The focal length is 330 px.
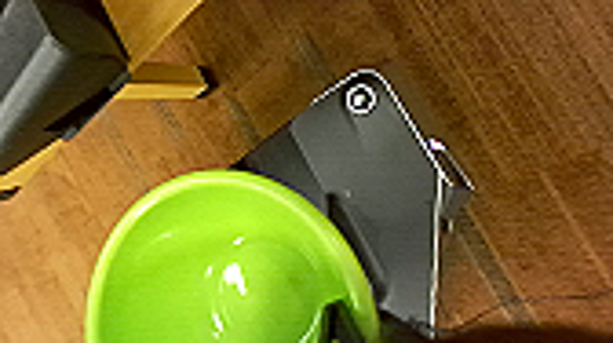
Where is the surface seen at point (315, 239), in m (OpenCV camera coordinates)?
(0.004, 0.027, 0.133)

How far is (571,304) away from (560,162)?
0.358m

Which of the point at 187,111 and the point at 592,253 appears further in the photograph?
the point at 187,111

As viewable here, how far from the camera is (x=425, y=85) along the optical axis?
84.1cm

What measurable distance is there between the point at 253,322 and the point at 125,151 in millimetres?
1475

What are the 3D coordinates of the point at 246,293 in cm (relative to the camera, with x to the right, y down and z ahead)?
(-2.9, 6.0, 16.1)

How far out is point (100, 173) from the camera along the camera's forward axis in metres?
1.534

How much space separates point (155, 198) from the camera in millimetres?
140

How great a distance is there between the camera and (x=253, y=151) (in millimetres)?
773

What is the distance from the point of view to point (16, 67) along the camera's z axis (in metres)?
0.246

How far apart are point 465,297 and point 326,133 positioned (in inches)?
24.90

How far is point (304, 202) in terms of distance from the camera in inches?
5.37

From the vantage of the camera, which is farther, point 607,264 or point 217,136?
point 217,136

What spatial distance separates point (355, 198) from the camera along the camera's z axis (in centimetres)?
66.6

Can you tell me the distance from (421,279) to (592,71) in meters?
0.579

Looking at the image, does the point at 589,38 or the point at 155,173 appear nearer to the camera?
the point at 589,38

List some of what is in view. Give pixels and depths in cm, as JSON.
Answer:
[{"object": "green bowl", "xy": [228, 264], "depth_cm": 16.4}]

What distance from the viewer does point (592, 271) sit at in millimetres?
772
